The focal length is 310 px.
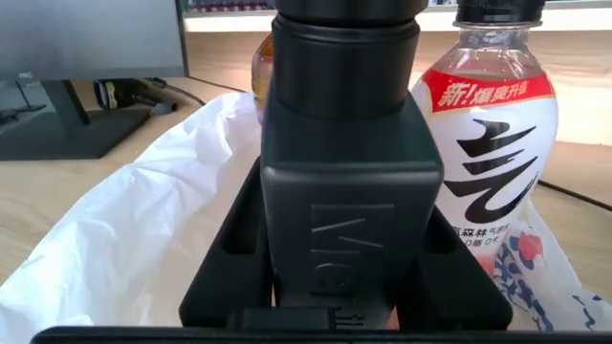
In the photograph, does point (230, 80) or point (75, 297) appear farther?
point (230, 80)

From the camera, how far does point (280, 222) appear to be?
64 mm

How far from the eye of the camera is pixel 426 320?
0.229 ft

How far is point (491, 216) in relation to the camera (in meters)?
0.132

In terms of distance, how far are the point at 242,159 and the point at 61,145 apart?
17.02 inches

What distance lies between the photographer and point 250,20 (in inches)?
15.14

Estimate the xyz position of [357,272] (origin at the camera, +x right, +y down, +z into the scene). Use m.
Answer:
(0.013, 0.024, 0.075)

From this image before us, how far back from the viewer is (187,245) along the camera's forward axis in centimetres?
17.3

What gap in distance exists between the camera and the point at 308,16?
0.055 metres

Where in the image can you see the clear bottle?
(497, 143)

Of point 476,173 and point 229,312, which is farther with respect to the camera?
point 476,173

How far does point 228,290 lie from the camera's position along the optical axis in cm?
6.9

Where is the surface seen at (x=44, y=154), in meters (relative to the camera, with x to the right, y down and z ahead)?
(-0.388, -0.028, 0.460)

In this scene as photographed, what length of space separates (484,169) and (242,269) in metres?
0.098

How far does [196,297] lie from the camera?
0.068m

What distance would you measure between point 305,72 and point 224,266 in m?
0.049

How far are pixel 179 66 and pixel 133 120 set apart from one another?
0.163 m

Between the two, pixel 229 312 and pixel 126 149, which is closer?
pixel 229 312
